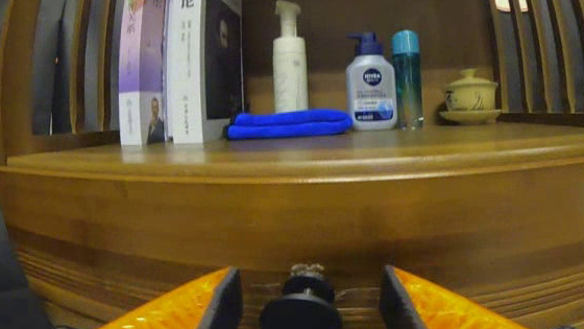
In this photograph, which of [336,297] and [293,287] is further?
[336,297]

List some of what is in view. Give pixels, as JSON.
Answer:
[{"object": "counter", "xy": [354, 149]}]

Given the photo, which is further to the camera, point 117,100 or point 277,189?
point 117,100

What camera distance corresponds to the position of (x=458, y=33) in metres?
0.465

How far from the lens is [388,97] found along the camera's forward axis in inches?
15.89

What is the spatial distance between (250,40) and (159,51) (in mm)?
199

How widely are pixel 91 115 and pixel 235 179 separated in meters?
0.287

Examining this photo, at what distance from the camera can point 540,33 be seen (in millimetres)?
306

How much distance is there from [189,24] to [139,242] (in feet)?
0.846

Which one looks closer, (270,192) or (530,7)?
(270,192)

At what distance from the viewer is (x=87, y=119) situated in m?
0.360

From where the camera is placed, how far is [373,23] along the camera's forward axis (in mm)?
488

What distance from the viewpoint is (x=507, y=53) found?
425mm

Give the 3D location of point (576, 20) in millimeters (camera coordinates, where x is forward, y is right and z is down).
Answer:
(229, 292, -165)

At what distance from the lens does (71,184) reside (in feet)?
0.661

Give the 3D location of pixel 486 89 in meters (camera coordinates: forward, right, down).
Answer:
(0.384, 0.253, -0.109)

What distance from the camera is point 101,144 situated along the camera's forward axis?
358 millimetres

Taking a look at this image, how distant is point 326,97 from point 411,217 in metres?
0.387
